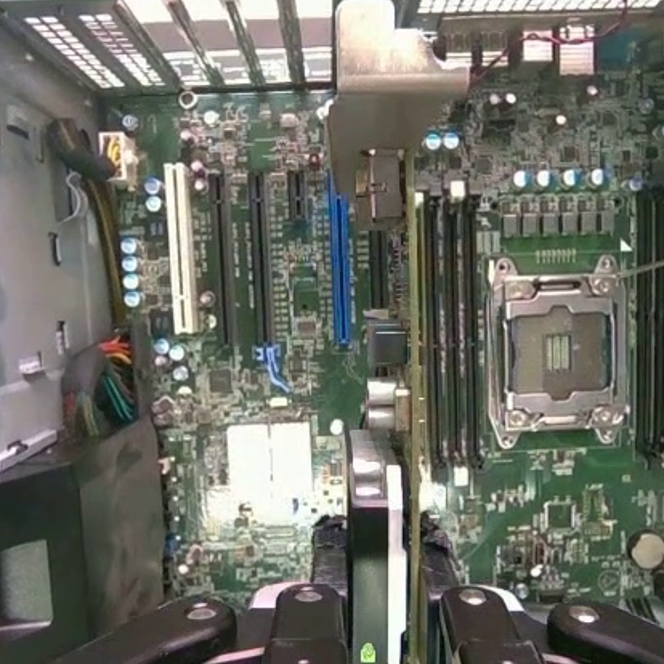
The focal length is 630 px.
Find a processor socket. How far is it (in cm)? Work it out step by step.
Location: (554, 334)
Edges: (554, 275), (558, 430)
Span in the image = √((558 - 554)² + (430 - 275)²) = 155 px
Real span ≈ 8.4 cm
Distance = focal length × real span / span in the image = 630 × 8.4 / 155 = 34.1 cm
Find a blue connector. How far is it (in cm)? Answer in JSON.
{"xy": [340, 297], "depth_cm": 33.4}
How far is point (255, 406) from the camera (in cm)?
34.1
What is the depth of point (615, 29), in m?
0.309
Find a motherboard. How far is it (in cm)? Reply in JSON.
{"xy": [568, 217], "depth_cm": 33.1}
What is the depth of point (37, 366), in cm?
25.2
